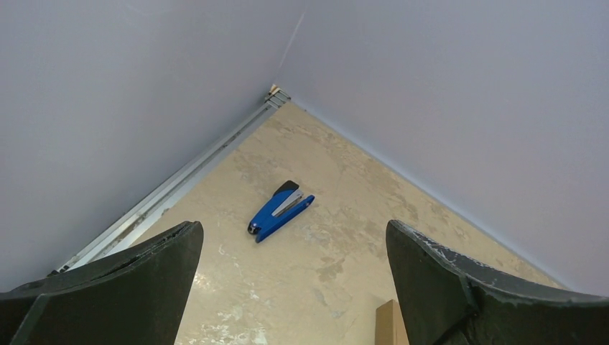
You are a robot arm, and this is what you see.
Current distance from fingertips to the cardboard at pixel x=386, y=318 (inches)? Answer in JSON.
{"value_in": 17.4}

